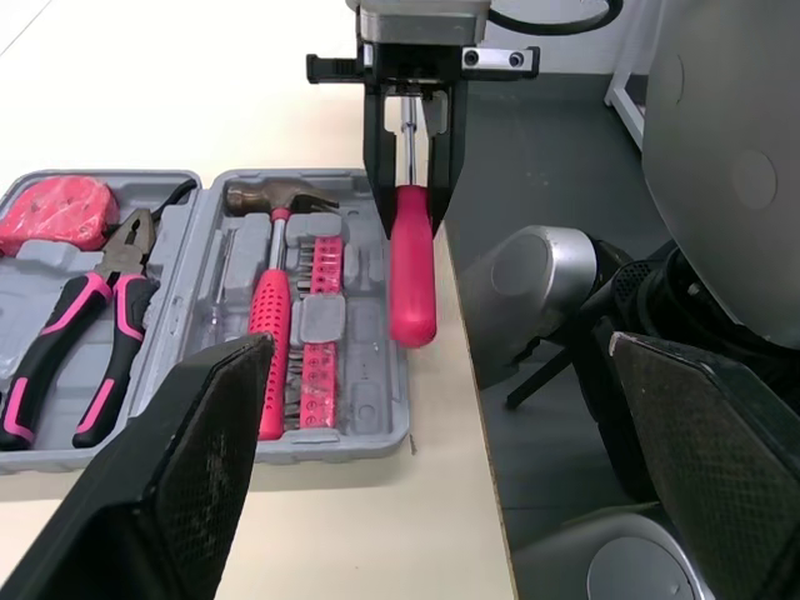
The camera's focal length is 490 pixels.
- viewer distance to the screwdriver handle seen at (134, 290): 10.4 inches.
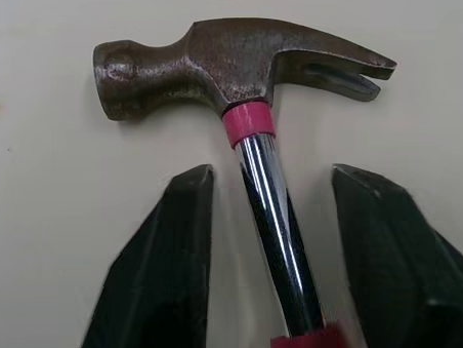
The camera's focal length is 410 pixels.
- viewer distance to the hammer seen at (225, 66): 3.9 inches.
